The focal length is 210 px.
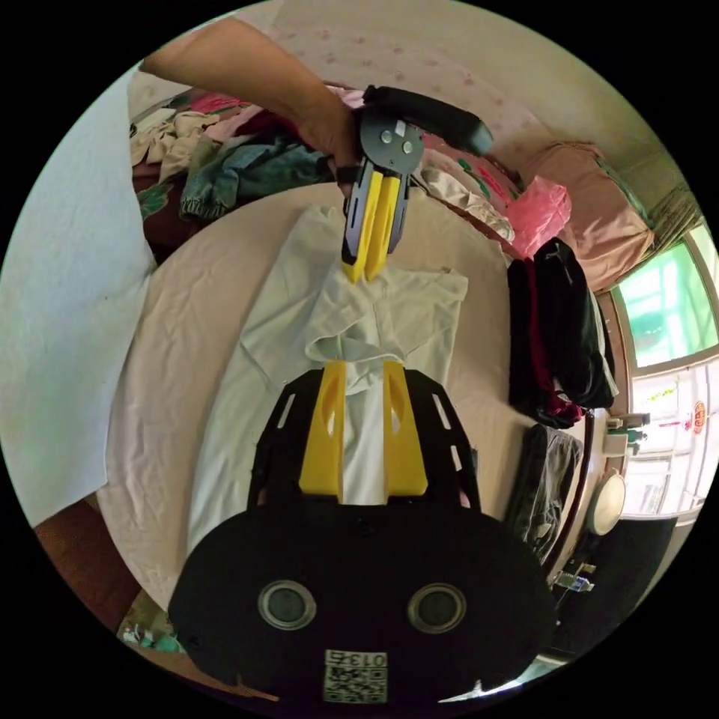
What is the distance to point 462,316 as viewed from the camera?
1.061ft

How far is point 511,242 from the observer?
21.03 inches

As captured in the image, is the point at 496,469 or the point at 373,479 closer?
the point at 373,479

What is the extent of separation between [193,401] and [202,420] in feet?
0.080

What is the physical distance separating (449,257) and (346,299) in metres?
0.235

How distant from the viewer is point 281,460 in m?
0.066

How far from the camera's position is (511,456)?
1.052ft

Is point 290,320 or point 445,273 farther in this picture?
point 445,273

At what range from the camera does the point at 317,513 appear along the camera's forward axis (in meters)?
0.047

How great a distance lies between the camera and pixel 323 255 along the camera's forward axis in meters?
0.258

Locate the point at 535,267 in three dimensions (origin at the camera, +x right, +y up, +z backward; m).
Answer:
(0.381, 0.212, -0.332)

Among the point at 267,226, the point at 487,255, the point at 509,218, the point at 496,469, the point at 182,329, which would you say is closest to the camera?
the point at 182,329

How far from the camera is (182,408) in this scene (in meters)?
0.182

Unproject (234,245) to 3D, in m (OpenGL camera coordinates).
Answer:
(-0.172, 0.163, -0.227)

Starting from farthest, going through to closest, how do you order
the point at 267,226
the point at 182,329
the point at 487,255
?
the point at 487,255 > the point at 267,226 > the point at 182,329

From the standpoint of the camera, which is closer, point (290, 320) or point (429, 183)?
point (290, 320)

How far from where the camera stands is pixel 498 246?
1.304ft

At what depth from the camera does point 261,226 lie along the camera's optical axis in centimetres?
24.2

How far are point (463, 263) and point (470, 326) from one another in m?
0.134

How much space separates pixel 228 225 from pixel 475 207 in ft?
2.304

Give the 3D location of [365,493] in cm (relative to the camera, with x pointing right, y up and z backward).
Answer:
(0.7, -15.5, -22.8)

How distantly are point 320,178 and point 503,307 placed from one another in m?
0.455

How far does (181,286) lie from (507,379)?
0.543 m
